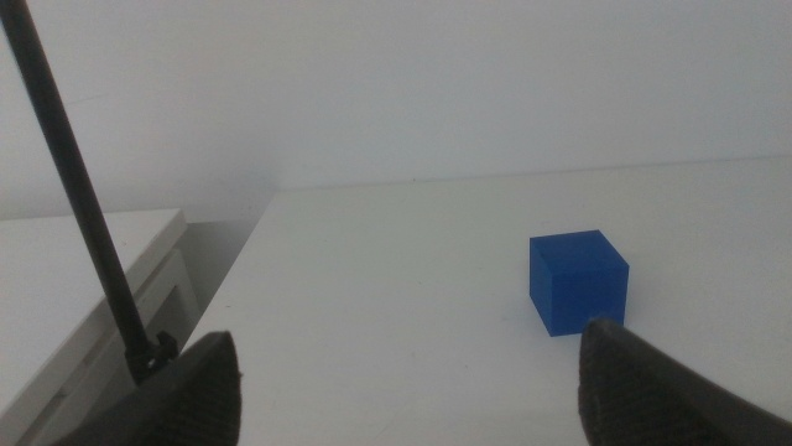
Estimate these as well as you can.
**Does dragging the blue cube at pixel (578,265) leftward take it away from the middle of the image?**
no

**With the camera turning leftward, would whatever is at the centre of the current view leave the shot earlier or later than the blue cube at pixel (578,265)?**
later

